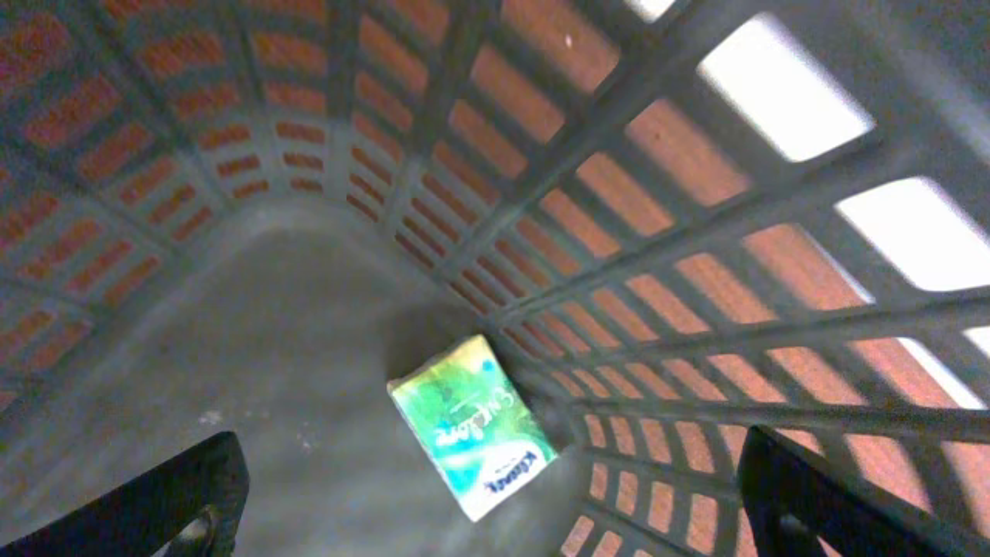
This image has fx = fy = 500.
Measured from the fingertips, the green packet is 6 in away.
